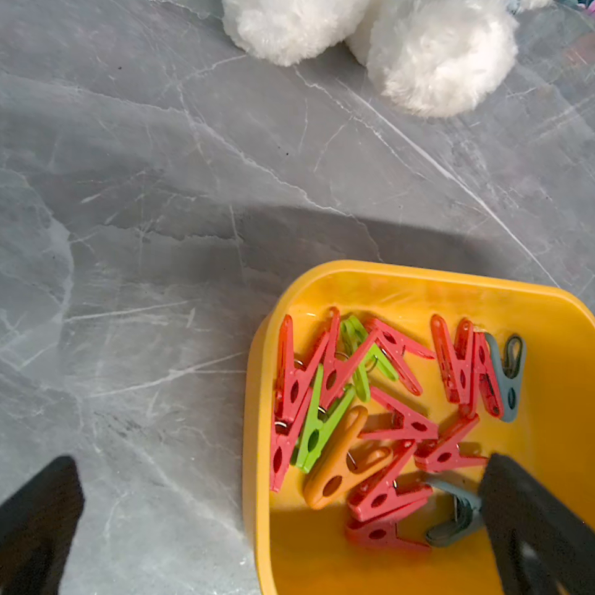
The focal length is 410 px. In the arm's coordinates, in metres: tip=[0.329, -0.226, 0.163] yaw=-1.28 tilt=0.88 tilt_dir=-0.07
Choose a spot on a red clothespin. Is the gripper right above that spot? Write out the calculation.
Red clothespin: at (414, 426)
Where the gripper would land: (181, 431)
Gap right in the picture ≈ 0.150 m
Gap up in the picture ≈ -0.001 m
Picture right, in the arm's axes = (cos(yaw), sin(yaw)) = (cos(-1.28), sin(-1.28)) = (0.287, -0.958)
Picture up, in the arm's axes = (-sin(yaw), cos(yaw)) = (0.958, 0.287)
Move = gap right × picture right + gap up × picture up = 0.150 × (0.287, -0.958) + (-0.001) × (0.958, 0.287) = (0.042, -0.144) m
Target = tip + move = (0.329, -0.226) + (0.042, -0.144) = (0.371, -0.370) m
Length of the move = √(0.042² + (-0.144)²) = 0.150 m
Lined up (within 0.02 m)? 0.150 ≥ 0.02, so no
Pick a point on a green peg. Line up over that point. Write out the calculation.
Green peg: at (315, 436)
Where the gripper would land: (181, 431)
Gap right in the picture ≈ 0.076 m
Gap up in the picture ≈ -0.004 m
Picture right, in the arm's axes = (cos(yaw), sin(yaw)) = (cos(-1.28), sin(-1.28)) = (0.287, -0.958)
Picture up, in the arm's axes = (-sin(yaw), cos(yaw)) = (0.958, 0.287)
Move = gap right × picture right + gap up × picture up = 0.076 × (0.287, -0.958) + (-0.004) × (0.958, 0.287) = (0.018, -0.074) m
Target = tip + move = (0.329, -0.226) + (0.018, -0.074) = (0.347, -0.300) m
Length of the move = √(0.018² + (-0.074)²) = 0.076 m
Lined up already (within 0.02 m)? 0.076 ≥ 0.02, so no
